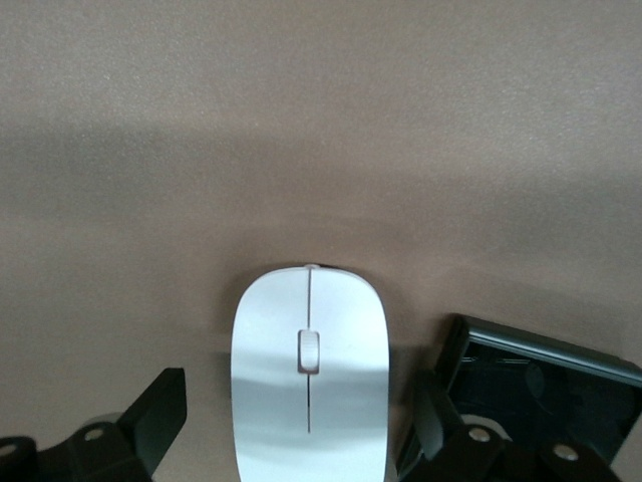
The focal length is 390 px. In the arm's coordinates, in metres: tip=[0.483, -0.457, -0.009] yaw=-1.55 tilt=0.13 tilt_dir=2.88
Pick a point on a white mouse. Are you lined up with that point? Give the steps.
White mouse: pixel (309, 378)
Spot straight below the gripper: (299, 392)
Offset right in the image ≈ 0.006 m
Offset up in the image ≈ 0.023 m
Image right, in the arm's axes = (cos(yaw), sin(yaw)) = (cos(-1.55), sin(-1.55)) = (0.021, -1.000)
Image up, in the arm's axes = (-sin(yaw), cos(yaw)) = (1.000, 0.021)
Move = offset right × image right + offset up × image up = 0.006 × (0.021, -1.000) + 0.023 × (1.000, 0.021) = (0.023, -0.006) m
Goal = tip + move = (0.483, -0.457) + (0.023, -0.006) = (0.506, -0.463) m
Length of the move = √(0.023² + (-0.006)²) = 0.024 m
Lined up (within 0.02 m)? 0.024 ≥ 0.02, so no
